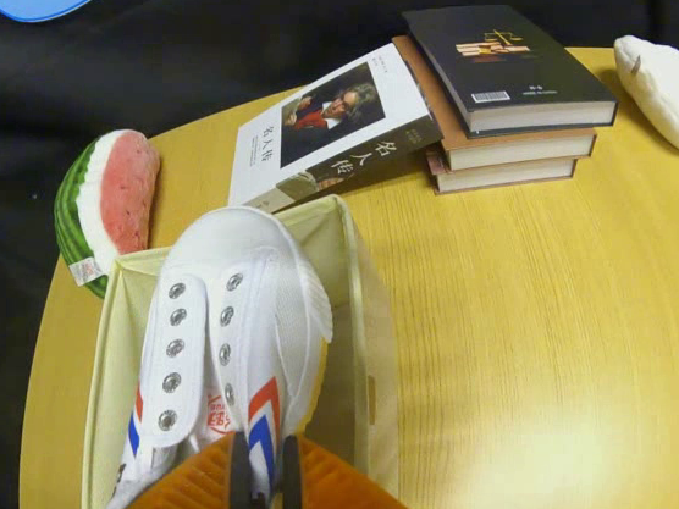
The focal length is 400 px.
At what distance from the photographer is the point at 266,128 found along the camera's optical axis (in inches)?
19.91

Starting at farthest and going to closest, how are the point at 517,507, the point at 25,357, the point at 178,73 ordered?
the point at 25,357 → the point at 178,73 → the point at 517,507

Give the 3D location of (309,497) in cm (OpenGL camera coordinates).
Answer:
(-0.5, -7.9, -9.4)

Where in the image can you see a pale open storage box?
(376, 342)

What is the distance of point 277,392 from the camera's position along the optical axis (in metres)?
0.139

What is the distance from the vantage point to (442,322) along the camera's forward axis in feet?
1.214

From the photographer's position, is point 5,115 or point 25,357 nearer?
point 5,115

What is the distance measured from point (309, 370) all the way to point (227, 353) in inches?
1.33

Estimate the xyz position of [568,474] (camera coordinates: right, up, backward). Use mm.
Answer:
(213, -208, -256)

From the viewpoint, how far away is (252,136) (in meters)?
0.521

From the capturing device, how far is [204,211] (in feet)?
1.782

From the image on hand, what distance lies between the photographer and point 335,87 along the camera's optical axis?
1.503ft

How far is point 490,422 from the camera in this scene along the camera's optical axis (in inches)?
12.07

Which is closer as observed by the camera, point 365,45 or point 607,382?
point 607,382

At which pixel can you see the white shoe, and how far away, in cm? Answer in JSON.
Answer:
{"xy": [230, 342], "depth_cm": 15.3}

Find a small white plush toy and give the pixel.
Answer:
(669, 92)

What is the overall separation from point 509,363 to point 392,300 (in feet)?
0.446

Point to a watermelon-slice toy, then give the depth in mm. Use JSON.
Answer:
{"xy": [111, 202], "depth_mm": 448}

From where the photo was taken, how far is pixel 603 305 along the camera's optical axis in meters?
0.327

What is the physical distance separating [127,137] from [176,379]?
0.522 m

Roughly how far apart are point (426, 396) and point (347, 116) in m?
0.332

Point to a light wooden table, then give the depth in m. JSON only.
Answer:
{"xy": [578, 317], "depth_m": 0.331}

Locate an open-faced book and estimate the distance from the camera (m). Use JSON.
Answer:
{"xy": [327, 134], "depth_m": 0.419}
